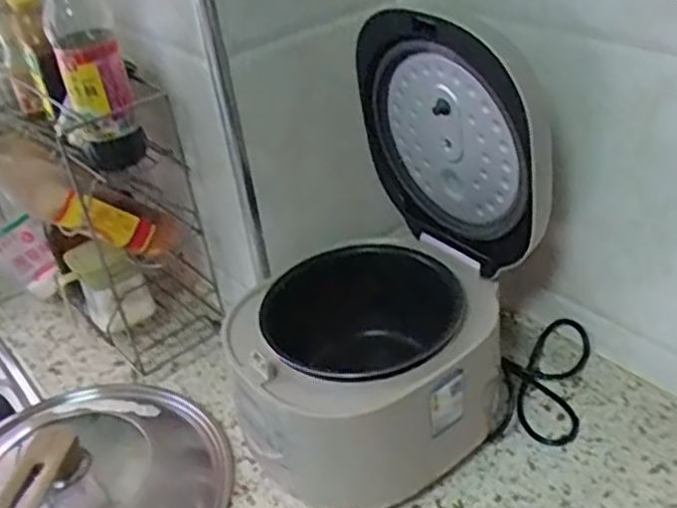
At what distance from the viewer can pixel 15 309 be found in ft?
3.557

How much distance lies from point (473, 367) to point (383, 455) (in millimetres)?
120

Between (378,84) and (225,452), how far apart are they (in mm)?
436

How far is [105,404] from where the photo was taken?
33.60 inches

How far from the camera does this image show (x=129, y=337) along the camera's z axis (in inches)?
36.04

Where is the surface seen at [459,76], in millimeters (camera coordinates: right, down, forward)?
(109, -159, 649)

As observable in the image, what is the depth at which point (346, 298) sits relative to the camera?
0.788m

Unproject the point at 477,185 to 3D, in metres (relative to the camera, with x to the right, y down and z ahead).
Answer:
(0.136, -0.067, 0.709)

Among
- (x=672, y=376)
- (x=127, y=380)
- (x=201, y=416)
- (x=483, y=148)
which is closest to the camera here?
(x=483, y=148)

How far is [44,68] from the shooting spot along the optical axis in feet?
2.605

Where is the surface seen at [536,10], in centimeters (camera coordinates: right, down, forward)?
(18.5, -22.8, 67.9)

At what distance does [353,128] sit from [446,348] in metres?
0.308

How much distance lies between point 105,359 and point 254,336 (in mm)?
336

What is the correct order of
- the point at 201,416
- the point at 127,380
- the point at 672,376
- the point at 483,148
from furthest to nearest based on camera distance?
the point at 127,380 > the point at 201,416 > the point at 672,376 > the point at 483,148

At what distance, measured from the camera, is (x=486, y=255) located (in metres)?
0.743

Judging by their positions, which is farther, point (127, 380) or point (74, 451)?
point (127, 380)

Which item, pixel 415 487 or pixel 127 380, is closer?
pixel 415 487

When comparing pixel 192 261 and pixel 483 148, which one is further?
pixel 192 261

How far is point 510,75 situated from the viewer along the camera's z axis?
58.0cm

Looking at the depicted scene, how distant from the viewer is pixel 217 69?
2.370 ft

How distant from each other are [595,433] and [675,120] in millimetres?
342

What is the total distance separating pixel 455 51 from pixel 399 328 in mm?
322

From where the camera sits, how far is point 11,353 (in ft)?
3.218
